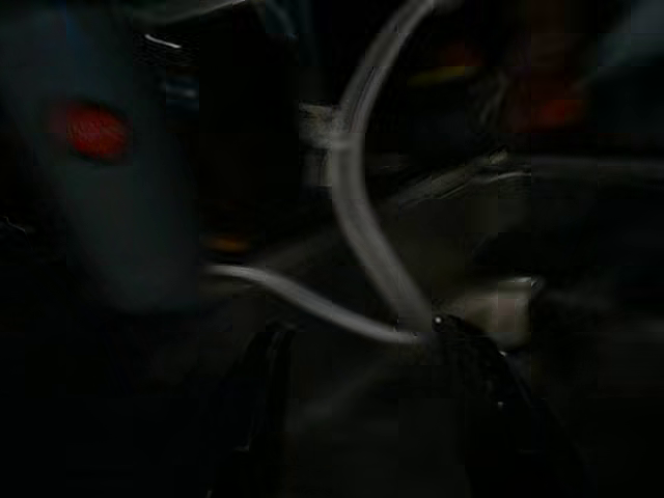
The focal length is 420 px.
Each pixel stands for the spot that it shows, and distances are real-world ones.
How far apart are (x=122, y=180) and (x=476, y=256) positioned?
0.486 meters

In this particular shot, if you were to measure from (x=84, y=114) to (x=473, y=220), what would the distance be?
49.2 cm

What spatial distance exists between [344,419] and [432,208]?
11.54 inches

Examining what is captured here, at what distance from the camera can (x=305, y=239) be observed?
0.482 m

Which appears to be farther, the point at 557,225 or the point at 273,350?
the point at 557,225

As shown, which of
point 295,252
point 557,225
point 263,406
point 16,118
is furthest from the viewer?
point 557,225

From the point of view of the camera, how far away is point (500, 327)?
1.980ft

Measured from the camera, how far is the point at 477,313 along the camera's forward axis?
62.7 centimetres

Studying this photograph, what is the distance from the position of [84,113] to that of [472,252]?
1.674 feet

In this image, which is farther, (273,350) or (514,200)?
(514,200)

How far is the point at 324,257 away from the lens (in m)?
0.488

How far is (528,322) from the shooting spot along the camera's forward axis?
23.52 inches

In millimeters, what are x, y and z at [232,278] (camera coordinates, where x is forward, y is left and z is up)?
(435, 108, -31)

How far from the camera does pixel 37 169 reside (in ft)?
1.068

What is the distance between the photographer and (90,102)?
311mm

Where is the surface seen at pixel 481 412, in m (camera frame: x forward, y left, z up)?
(0.078, -0.027, -0.031)

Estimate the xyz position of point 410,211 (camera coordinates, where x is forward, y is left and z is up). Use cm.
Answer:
(55.3, -9.5, 4.9)

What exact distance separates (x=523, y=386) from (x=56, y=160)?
1.172 feet

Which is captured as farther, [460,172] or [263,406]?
[460,172]

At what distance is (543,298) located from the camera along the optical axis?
61.6cm

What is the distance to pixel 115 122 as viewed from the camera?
1.057ft

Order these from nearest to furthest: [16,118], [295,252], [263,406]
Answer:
[263,406], [16,118], [295,252]

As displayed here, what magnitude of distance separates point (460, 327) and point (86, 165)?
1.066 ft
